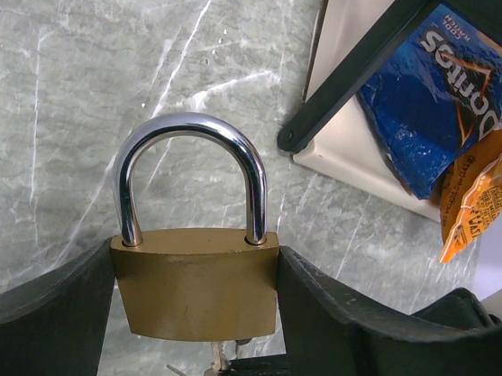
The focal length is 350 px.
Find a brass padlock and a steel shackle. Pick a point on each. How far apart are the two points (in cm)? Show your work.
Brass padlock: pixel (194, 285), depth ≈ 13.4 cm
Steel shackle: pixel (202, 125), depth ≈ 12.0 cm
Difference across the image ≈ 5.7 cm
Depth difference = 13.4 − 12.0 = 1.4 cm
Total distance = √(difference across the image² + depth difference²) = √(5.7² + 1.4²) = 5.9 cm
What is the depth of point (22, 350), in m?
0.071
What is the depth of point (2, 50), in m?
0.188
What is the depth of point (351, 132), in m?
0.345
